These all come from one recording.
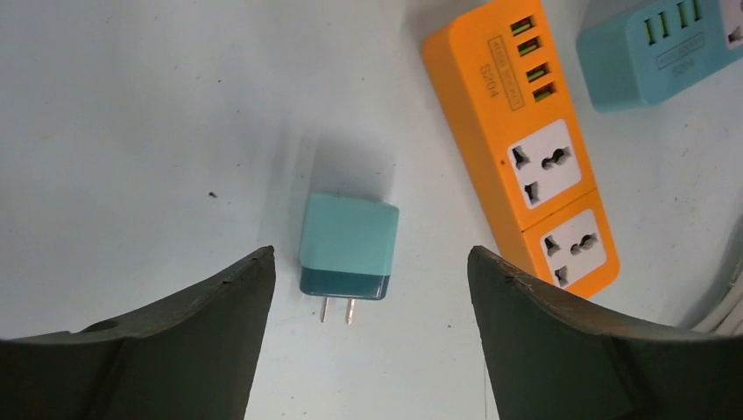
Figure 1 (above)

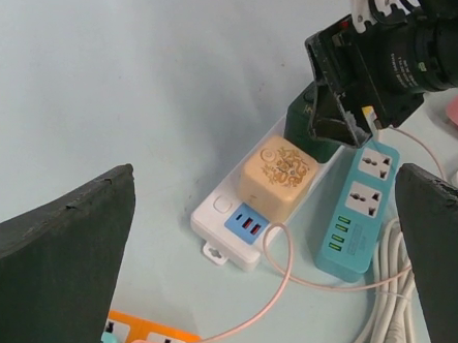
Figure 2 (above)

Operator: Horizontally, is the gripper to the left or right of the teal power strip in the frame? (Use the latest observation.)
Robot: left
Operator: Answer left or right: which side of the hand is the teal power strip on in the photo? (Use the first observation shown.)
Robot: right
